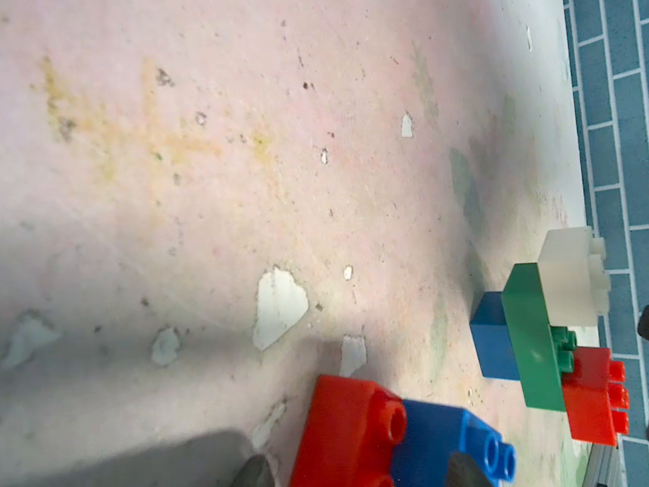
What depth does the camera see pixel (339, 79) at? It's 13.2 cm away.
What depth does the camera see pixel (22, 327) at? It's 6.8 cm away.
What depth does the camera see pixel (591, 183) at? It's 60.7 cm away.
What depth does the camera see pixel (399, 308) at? It's 15.1 cm away.
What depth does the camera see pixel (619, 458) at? It's 61.6 cm away.
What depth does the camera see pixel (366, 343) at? It's 13.4 cm away.
